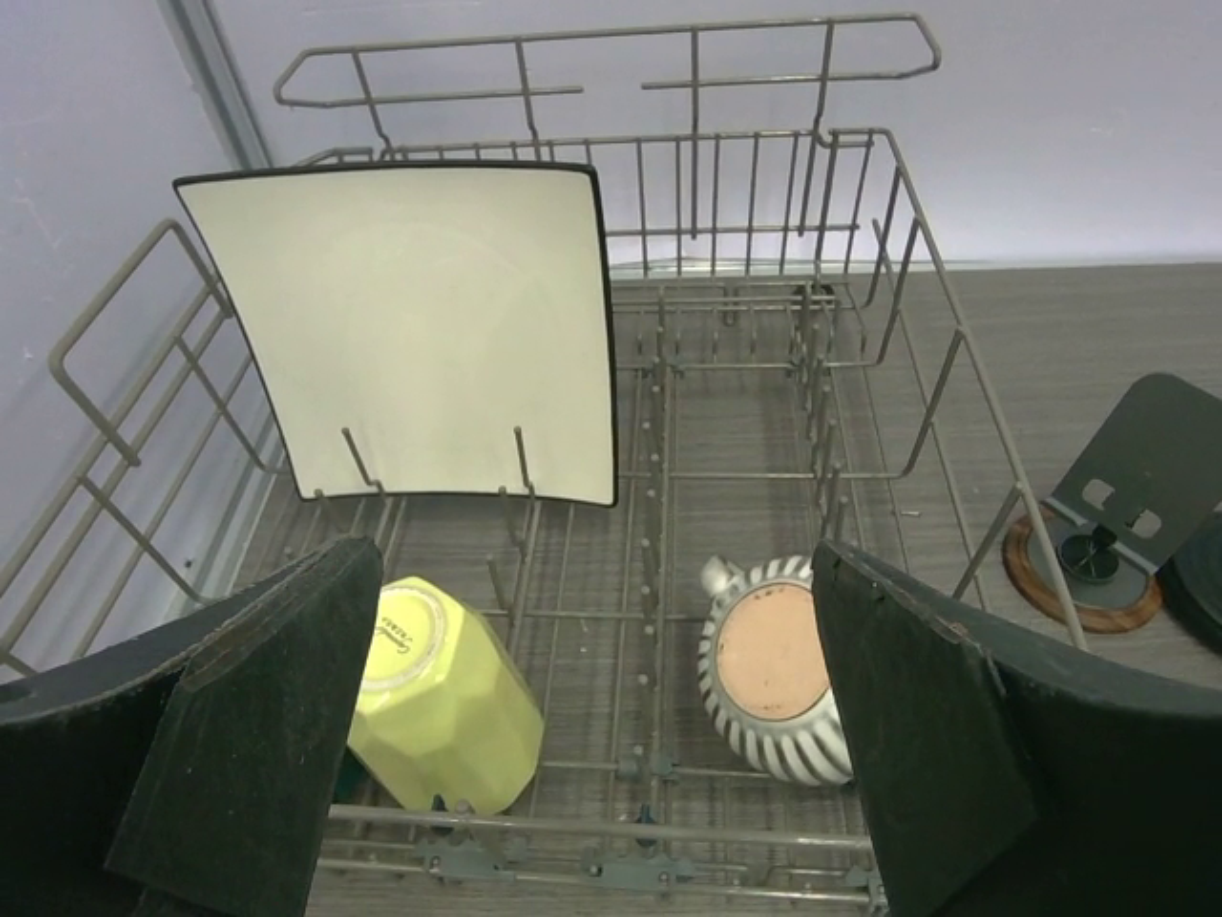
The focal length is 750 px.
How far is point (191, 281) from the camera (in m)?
0.577
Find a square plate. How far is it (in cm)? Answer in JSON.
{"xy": [411, 316], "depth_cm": 41.0}
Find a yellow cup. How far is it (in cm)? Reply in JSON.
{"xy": [436, 698], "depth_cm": 29.6}
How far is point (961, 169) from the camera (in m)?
0.671
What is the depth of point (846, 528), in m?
0.512
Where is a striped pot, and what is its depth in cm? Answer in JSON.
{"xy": [774, 669], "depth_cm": 31.6}
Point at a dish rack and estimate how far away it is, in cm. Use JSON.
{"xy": [869, 306], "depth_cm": 66.2}
